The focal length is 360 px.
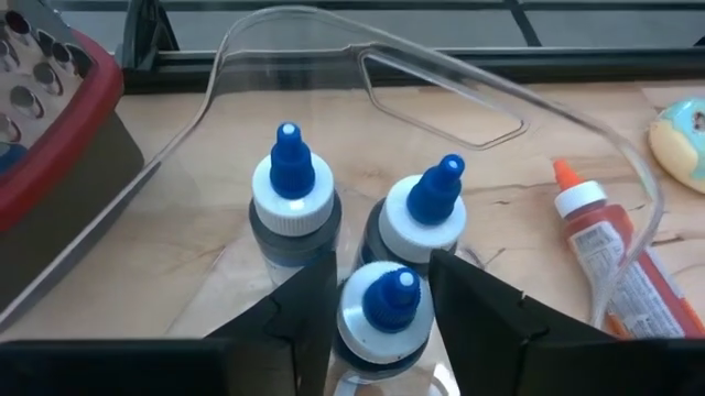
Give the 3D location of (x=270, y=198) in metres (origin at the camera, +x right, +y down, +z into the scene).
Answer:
(-0.027, -0.001, 0.113)

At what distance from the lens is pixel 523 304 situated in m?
0.070

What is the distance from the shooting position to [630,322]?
0.612ft

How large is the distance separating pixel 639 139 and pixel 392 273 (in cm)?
30.4

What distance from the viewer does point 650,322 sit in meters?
0.181

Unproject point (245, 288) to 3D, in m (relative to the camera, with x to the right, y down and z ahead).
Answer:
(-0.061, 0.049, 0.199)

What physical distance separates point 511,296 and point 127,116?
0.887 ft

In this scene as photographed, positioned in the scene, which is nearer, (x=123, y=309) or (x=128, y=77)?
(x=123, y=309)

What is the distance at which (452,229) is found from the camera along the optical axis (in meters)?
0.113

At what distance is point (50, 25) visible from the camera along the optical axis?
139 millimetres

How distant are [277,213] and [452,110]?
0.684ft

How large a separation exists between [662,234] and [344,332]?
0.840 ft

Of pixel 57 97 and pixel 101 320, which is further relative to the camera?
pixel 101 320

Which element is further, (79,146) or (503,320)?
(79,146)

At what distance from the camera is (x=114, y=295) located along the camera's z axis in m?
0.191

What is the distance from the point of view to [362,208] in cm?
22.9

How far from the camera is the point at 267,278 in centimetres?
20.2
